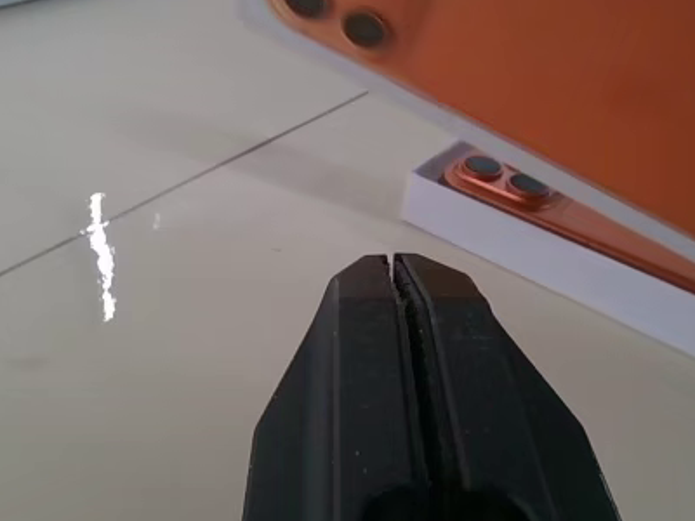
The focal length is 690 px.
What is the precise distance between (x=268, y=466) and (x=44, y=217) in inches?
8.86

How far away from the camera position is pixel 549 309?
0.780ft

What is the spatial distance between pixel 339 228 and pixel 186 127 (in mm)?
106

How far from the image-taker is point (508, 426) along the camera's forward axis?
0.06 metres

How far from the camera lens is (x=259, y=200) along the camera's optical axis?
27.9 centimetres

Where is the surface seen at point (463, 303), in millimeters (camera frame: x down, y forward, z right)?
(5, 79, 13)

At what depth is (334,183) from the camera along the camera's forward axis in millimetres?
294

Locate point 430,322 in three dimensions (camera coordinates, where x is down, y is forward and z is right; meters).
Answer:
(0.007, 0.075, 0.009)

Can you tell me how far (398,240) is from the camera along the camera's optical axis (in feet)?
0.87

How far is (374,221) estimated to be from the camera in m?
0.27

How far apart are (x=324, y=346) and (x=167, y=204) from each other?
21.3cm

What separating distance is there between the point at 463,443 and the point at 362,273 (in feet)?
0.10

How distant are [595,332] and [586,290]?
0.054 feet

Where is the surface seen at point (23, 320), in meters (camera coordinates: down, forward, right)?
(0.019, 0.214, -0.102)

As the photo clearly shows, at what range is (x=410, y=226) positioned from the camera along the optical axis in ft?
0.90

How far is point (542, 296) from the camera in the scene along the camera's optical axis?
244mm

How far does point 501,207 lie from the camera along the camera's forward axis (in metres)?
0.25
